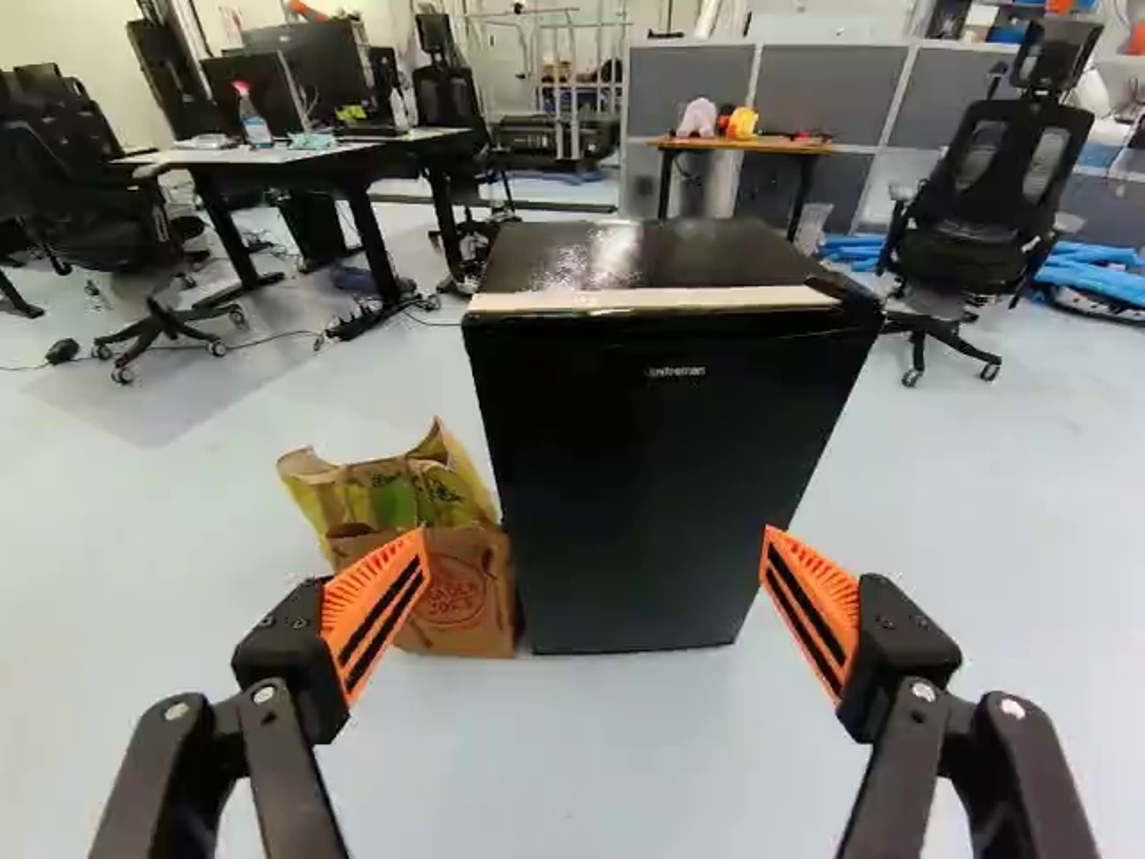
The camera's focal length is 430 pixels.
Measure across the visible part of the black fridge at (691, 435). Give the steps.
Real size ≈ 43.7 cm
Edges: (487, 439), (828, 433)
Size in the image = √((828 - 487)² + (439 - 433)²) = 341 px
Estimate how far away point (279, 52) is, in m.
1.522
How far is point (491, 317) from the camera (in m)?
0.446
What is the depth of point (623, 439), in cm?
54.0
